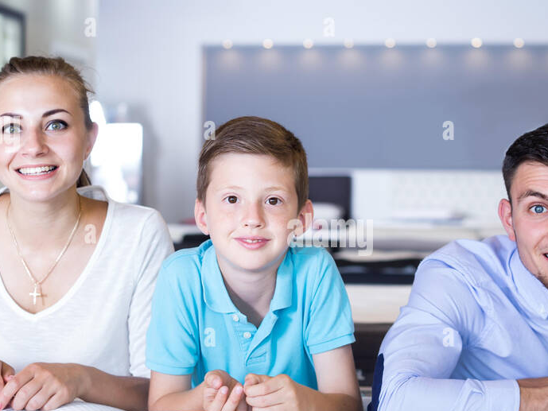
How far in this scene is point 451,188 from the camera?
7865 mm

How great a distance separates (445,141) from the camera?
790 centimetres

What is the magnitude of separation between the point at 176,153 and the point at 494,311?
22.9 feet

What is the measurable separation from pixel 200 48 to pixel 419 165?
2151 mm

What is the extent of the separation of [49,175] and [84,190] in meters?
0.26

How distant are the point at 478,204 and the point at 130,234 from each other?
6421 millimetres

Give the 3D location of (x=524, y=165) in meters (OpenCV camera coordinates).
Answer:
(0.42, -0.07, 1.57)

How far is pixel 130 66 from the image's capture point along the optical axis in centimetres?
845

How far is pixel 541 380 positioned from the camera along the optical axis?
1435mm

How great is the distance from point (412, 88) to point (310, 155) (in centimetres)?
103

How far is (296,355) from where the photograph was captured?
1.52m

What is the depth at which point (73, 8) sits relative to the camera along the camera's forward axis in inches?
302

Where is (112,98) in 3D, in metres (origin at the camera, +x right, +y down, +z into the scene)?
(-1.42, -0.93, 8.45)

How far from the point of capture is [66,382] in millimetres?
1418

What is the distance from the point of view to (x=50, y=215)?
1.69m

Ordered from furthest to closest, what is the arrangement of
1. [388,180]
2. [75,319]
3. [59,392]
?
[388,180], [75,319], [59,392]

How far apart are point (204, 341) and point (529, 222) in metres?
0.57

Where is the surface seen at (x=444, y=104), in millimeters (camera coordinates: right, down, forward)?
(1429, -846, 7883)

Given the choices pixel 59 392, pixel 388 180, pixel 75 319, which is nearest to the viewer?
pixel 59 392

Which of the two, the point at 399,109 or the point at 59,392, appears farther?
the point at 399,109

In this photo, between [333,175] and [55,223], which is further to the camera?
[333,175]

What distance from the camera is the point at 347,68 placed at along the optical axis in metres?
8.06
